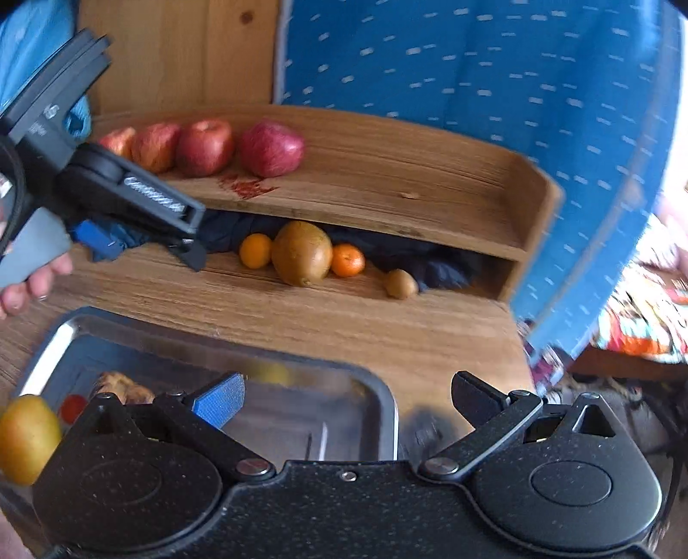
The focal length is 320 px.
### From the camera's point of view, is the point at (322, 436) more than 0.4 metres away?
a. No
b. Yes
a

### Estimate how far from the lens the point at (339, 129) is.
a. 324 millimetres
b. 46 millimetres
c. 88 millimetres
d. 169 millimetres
a

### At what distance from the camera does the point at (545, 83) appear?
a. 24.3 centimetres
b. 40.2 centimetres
a

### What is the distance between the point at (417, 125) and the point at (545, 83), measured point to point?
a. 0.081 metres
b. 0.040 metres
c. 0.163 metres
c

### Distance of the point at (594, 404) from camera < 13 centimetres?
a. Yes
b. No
a

